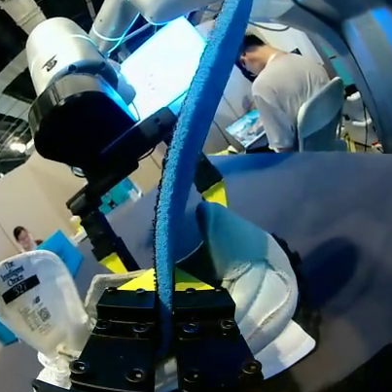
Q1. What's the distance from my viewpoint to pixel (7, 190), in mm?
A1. About 1750 millimeters.

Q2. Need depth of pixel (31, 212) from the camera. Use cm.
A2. 197.5 centimeters or so.

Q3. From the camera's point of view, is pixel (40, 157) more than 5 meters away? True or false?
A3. false

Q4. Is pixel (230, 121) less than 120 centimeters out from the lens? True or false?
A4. false

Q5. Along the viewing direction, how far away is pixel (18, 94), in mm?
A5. Around 3480 millimeters.

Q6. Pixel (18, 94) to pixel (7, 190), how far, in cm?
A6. 401.7 centimeters or so.

